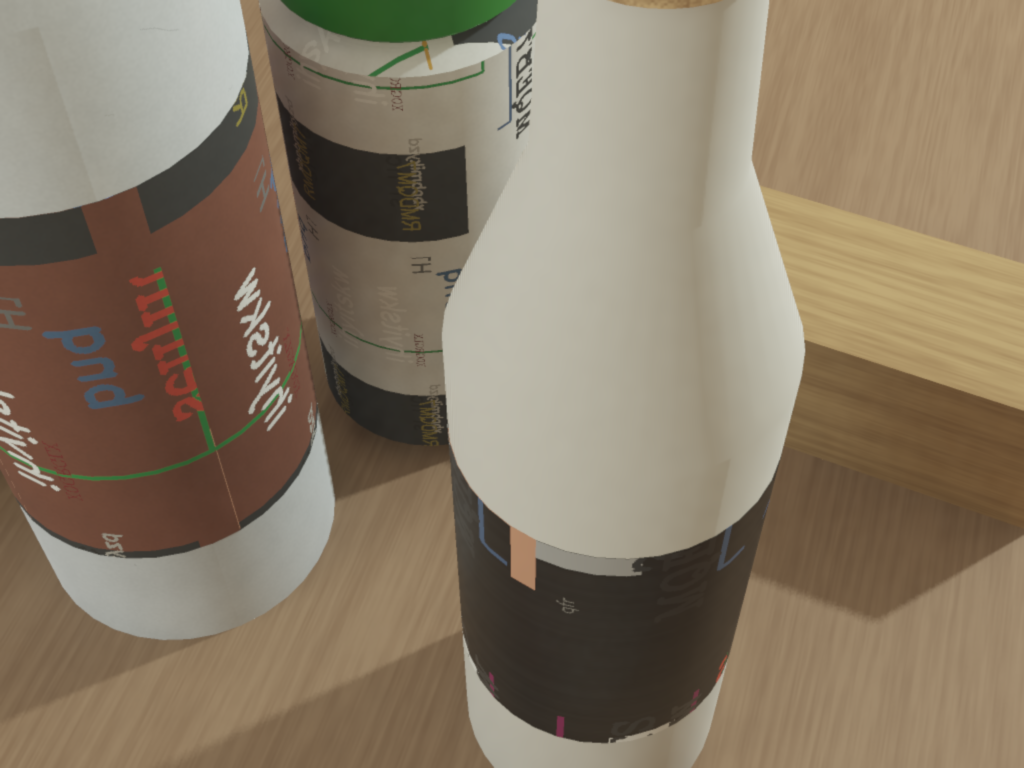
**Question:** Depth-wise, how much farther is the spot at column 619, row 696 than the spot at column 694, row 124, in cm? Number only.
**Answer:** 9.6

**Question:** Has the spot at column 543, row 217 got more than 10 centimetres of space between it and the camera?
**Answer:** yes

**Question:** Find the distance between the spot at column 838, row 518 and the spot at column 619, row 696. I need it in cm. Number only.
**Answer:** 12.1

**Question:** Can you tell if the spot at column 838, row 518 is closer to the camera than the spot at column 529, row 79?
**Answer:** no

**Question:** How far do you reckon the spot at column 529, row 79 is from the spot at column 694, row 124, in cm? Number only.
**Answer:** 12.6

